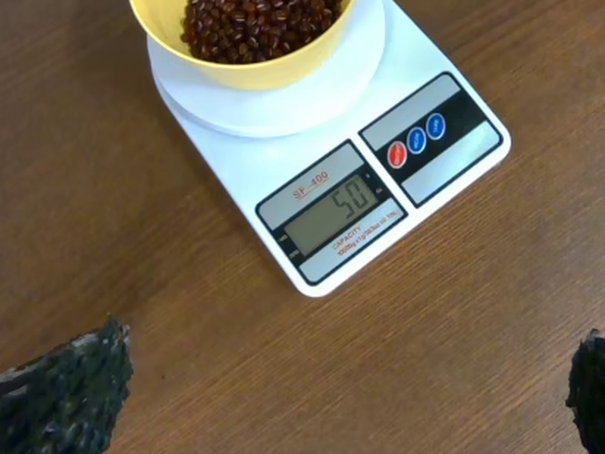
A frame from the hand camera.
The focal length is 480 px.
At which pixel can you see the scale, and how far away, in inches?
column 476, row 159, 11.0 in

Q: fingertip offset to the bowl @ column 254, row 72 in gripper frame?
Travel 1.9 in left, 0.9 in up and 6.2 in forward.

